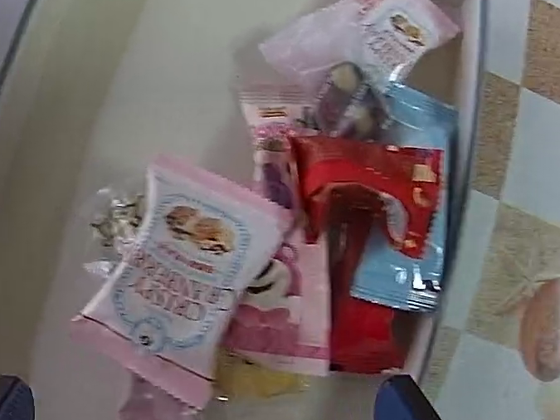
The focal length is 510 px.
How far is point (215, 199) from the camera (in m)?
0.185
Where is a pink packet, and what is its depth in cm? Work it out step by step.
Location: (162, 313)
Edge pixels: (135, 372), (229, 181)
Size in the image = √((229 - 135)² + (372 - 181)²) = 213 px
Actual size ≈ 7.8 cm
Depth = focal length · actual size / size in the image = 510 · 7.8 / 213 = 18.7 cm
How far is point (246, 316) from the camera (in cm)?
19.0
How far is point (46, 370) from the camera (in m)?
0.220
